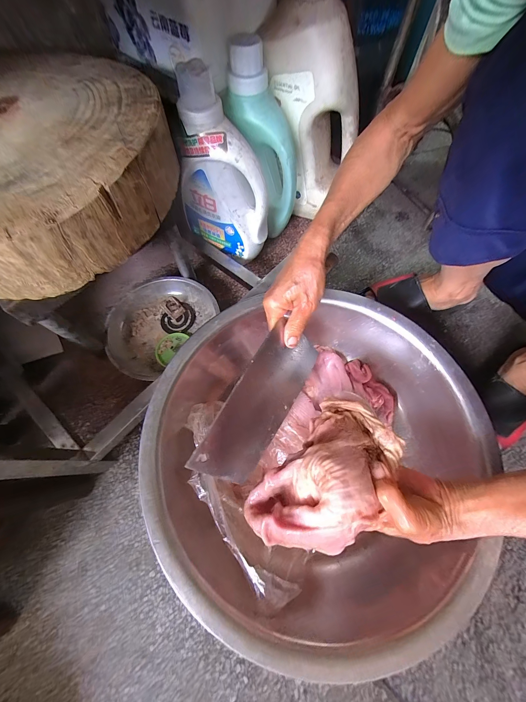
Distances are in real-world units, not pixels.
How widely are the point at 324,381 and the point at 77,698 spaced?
52.0 cm

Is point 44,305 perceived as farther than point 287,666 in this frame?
Yes

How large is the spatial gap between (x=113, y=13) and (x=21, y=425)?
30.01 inches

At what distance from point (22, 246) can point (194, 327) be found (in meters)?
0.292

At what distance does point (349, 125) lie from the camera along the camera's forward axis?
1.585ft

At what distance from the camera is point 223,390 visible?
45.7cm

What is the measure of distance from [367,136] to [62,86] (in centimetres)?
40.3

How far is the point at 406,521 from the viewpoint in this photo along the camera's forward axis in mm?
237

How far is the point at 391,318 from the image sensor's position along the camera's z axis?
1.299ft

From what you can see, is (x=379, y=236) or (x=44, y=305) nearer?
(x=44, y=305)

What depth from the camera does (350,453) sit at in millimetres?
254

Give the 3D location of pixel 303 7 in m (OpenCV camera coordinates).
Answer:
(0.058, -0.501, 0.379)

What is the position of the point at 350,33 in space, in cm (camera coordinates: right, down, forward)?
(13.5, -49.1, 40.2)

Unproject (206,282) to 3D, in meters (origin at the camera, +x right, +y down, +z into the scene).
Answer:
(-0.124, -0.151, 0.567)

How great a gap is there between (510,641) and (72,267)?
2.360 ft

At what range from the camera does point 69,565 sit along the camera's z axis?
1.223 ft

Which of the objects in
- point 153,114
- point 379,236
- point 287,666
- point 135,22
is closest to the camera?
point 287,666

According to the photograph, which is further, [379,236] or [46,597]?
[379,236]

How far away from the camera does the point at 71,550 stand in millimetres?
379

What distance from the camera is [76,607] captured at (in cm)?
35.4

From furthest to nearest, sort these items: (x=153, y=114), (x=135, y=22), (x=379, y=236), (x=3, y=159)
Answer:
1. (x=379, y=236)
2. (x=135, y=22)
3. (x=153, y=114)
4. (x=3, y=159)

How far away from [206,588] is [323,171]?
0.733 m

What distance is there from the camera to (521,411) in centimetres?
40.0
